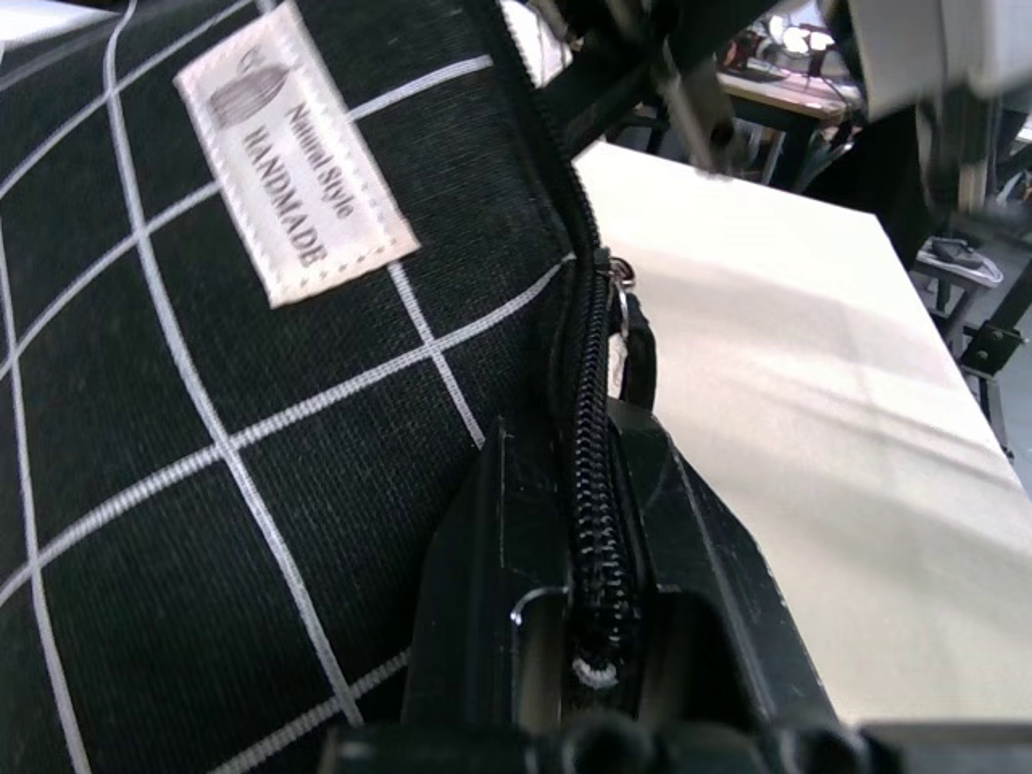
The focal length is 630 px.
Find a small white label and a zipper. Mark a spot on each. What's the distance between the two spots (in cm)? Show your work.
Small white label: at (307, 194), depth ≈ 10.5 cm
Zipper: at (607, 608), depth ≈ 6.2 cm
Difference in the image plane ≈ 7.0 cm
Depth difference = 10.5 - 6.2 = 4.3 cm
Straight-line distance = sqrt(difference in the image plane^2 + depth difference^2) = sqrt(7.0^2 + 4.3^2) = 8.2 cm
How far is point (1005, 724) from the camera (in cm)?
4.8
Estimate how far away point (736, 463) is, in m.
0.23
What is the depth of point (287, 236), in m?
0.10
